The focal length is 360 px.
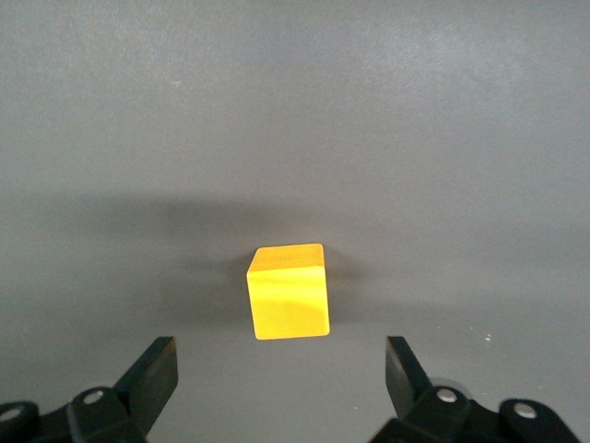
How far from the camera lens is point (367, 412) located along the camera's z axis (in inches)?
12.18

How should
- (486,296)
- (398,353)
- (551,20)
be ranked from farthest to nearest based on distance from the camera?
(486,296)
(551,20)
(398,353)

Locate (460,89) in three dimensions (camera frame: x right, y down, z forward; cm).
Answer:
(11.2, -9.2, 24.3)

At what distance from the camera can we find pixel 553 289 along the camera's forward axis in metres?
0.277

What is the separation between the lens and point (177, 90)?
247 mm

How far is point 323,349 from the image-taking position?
0.295m

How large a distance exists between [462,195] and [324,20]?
15.5cm

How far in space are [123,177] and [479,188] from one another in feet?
0.859

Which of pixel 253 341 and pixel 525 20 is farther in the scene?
pixel 253 341

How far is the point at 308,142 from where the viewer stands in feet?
0.833

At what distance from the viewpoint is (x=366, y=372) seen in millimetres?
300

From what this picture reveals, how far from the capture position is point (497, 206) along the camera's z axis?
0.859 ft

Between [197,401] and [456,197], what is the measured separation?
0.897 feet

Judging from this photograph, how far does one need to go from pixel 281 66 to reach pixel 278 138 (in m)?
0.048

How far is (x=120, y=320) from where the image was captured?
0.293 meters

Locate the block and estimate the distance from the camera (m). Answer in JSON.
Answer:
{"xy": [290, 292], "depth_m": 0.227}

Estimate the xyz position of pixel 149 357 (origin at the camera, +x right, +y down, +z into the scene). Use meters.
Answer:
(-0.054, 0.049, 0.129)

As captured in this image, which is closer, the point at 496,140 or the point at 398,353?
the point at 398,353
